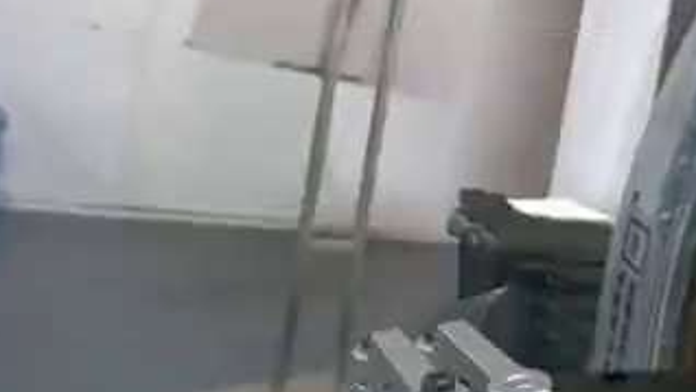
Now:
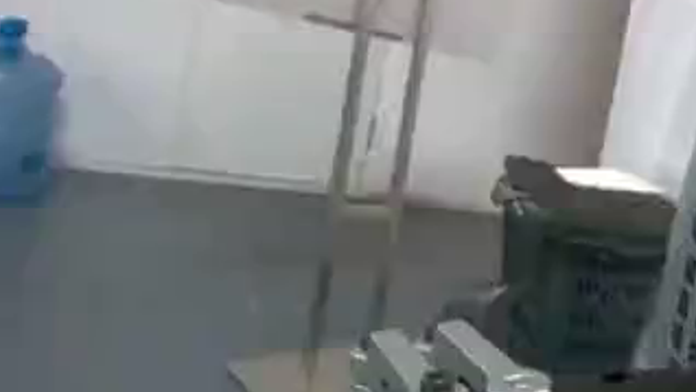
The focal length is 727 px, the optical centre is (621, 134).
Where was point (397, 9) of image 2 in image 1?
[360, 56]
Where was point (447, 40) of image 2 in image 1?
[407, 82]
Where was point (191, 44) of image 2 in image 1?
[139, 84]
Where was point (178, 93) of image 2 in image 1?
[125, 132]
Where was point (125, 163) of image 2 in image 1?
[69, 203]
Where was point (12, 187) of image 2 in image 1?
out of view
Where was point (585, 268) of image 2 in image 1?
[538, 292]
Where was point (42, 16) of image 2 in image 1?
out of view
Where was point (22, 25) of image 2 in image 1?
out of view
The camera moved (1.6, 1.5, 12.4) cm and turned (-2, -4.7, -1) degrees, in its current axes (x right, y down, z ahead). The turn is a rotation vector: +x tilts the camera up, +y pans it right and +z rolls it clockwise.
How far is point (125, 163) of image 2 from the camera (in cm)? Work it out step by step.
In image 1: (69, 203)
Lens distortion: too large to triangulate
Depth ≈ 221.7 cm
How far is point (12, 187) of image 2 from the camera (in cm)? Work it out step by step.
In image 1: out of view, so can't triangulate
Depth ≈ 183.8 cm
